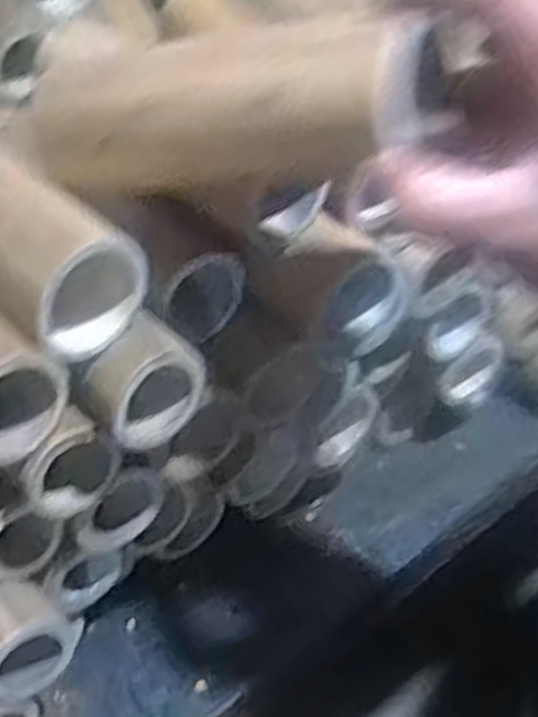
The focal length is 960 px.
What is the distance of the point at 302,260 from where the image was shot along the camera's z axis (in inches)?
19.03

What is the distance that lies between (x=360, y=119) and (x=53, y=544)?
25.1 centimetres

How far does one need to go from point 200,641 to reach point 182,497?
3.80 inches

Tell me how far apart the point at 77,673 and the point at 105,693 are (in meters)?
0.02

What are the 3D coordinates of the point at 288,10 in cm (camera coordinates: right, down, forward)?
(0.7, -18.6, 56.7)

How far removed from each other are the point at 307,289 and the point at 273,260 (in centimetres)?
2.2

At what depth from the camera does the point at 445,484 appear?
688 mm

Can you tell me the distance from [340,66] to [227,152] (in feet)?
0.18

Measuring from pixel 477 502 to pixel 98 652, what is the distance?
284mm

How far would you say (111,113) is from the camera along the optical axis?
406 millimetres

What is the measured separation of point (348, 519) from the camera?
652 mm

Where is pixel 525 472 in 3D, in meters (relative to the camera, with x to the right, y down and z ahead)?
(0.175, 0.081, 0.692)

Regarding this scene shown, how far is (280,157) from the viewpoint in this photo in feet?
1.24

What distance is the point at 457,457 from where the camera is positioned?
70.4 centimetres

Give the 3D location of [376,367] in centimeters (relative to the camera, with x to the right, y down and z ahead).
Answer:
(6.4, 0.8, 61.1)

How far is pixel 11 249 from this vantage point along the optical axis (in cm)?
40.6

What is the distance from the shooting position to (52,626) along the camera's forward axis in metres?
0.47

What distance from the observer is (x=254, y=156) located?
38.5 cm
